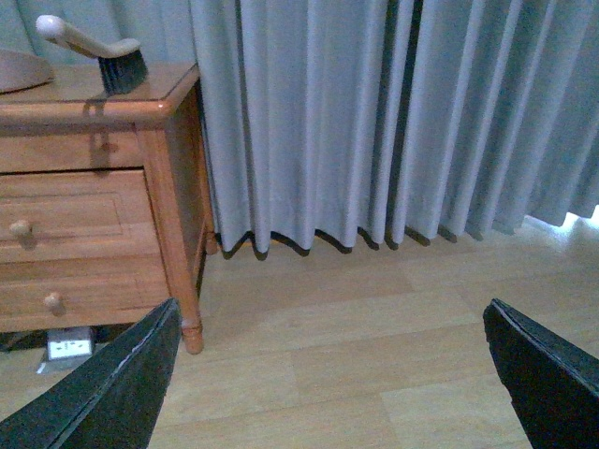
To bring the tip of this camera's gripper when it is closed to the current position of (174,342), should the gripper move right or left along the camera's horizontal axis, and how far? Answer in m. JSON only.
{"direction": "left", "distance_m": 0.041}

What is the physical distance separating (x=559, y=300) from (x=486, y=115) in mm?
496

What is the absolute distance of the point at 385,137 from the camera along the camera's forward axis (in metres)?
0.89

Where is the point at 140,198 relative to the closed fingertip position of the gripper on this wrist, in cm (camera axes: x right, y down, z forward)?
(-24.4, -6.7, 45.3)

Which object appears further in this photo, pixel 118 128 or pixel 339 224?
pixel 339 224

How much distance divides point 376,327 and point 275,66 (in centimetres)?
62.7

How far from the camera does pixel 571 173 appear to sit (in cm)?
98.7

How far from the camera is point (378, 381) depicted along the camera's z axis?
0.73 meters

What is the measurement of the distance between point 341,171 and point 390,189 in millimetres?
158

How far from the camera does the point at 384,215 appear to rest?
1012 mm

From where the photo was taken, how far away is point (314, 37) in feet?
2.44

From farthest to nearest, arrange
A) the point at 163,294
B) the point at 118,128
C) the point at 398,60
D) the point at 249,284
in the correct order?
the point at 249,284 > the point at 398,60 > the point at 163,294 > the point at 118,128

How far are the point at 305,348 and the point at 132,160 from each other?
0.51 metres

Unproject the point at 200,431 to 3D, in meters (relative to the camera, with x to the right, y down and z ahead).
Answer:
(-0.171, 0.350, 0.638)

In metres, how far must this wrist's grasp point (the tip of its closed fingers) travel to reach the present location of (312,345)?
0.74

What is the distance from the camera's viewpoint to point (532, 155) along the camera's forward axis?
945mm

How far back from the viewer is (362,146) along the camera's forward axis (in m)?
0.89

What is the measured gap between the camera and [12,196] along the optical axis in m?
0.54

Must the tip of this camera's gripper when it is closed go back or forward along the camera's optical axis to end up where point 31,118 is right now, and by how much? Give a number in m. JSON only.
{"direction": "forward", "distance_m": 0.379}

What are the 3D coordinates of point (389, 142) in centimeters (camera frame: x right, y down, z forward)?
(21.6, -20.8, 89.5)

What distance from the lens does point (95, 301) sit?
638 mm

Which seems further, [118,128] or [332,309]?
[332,309]

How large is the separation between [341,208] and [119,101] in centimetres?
62.9

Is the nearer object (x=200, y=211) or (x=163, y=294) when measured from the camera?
(x=163, y=294)

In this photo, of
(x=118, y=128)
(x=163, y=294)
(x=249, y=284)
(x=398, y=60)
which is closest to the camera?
(x=118, y=128)

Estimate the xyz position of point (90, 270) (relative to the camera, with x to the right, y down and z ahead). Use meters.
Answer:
(-0.344, 0.069, 0.608)

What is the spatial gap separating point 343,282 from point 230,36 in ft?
2.10
